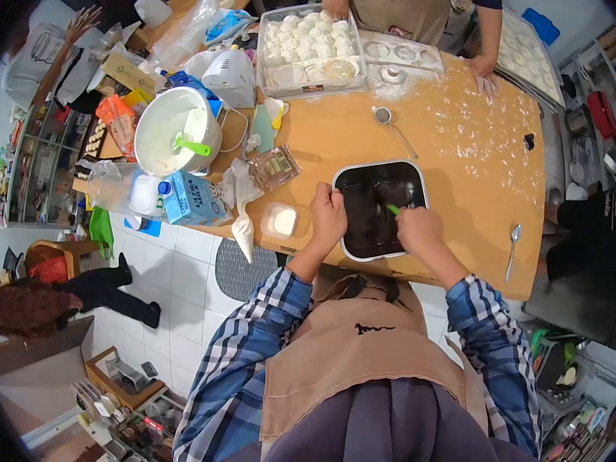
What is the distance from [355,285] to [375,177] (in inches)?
10.58

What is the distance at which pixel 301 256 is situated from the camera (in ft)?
1.280

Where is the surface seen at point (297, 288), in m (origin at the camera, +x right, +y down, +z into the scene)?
(-0.018, 0.091, 0.367)

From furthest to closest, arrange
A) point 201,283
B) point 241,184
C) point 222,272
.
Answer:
point 201,283
point 222,272
point 241,184

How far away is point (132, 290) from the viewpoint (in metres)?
1.376

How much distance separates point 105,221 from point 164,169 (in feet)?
5.193

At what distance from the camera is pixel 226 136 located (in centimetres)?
57.3

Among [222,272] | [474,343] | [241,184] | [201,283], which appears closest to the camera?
[474,343]

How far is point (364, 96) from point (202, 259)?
4.134 ft

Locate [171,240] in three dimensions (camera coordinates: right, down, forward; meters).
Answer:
(-0.908, 0.061, 1.383)

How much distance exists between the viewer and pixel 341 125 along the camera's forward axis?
54.6cm

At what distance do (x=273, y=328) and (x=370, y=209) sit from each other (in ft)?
1.177

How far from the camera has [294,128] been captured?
22.23 inches

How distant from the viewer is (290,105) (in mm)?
558

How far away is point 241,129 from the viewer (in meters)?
0.566

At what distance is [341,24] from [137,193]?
2.286 feet

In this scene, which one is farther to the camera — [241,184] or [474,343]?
[241,184]

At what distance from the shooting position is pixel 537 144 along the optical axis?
45.0 centimetres

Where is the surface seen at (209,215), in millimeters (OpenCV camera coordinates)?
(-209, -33, 470)

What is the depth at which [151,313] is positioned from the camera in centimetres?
132.3

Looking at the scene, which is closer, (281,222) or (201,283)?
(281,222)

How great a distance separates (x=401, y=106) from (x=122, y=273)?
6.690 ft
